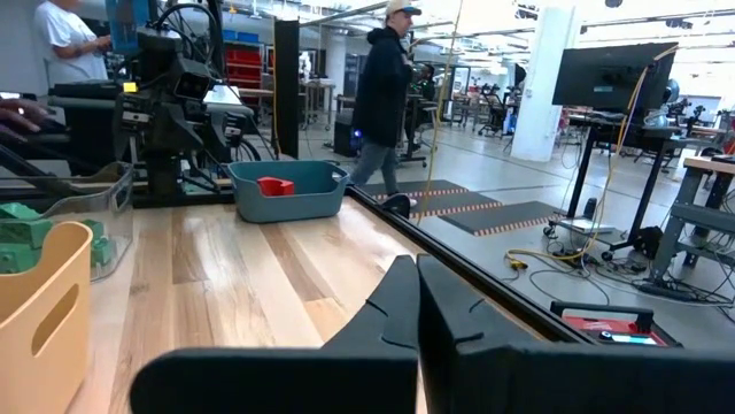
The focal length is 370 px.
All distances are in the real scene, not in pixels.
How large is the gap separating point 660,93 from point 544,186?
8.045 ft

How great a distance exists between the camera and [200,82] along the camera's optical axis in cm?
54.7

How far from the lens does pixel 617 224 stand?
3.336 metres

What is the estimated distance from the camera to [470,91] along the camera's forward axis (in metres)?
6.188

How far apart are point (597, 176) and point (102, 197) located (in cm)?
426.3

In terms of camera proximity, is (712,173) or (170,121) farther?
(712,173)

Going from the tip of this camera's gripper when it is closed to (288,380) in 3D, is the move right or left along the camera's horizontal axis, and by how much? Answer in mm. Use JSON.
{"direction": "left", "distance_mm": 19}

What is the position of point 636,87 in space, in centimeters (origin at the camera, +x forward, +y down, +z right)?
(259.0, -85.5, 186.3)

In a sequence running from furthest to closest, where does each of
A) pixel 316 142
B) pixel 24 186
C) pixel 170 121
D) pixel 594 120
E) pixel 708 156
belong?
pixel 316 142
pixel 594 120
pixel 708 156
pixel 24 186
pixel 170 121

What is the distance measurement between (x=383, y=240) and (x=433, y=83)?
5.366m

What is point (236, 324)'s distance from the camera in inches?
14.95

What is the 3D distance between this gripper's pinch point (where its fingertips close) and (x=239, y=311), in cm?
34.5

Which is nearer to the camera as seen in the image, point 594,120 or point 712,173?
point 712,173

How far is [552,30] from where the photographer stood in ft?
17.504

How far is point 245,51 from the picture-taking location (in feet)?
17.905

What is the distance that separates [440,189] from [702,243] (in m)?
2.480

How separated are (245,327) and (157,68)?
1.376 ft

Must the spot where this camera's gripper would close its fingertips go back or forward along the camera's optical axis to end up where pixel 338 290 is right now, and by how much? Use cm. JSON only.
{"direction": "forward", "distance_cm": 35.4}

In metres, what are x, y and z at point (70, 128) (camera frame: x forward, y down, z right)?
(0.909, -0.201, -0.745)

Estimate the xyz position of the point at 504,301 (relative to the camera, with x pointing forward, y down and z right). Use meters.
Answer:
(0.461, 0.115, 0.165)

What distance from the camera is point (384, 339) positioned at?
61 millimetres

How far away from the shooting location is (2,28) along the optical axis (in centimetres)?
353.4

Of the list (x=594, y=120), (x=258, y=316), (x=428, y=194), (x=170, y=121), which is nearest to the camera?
(x=258, y=316)

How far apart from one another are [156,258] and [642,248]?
3.684 meters

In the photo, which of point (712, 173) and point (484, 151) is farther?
point (484, 151)

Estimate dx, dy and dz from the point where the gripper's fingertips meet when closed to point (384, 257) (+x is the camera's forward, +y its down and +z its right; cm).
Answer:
(45.4, 5.3, 0.8)

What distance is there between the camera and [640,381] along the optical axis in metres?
0.034
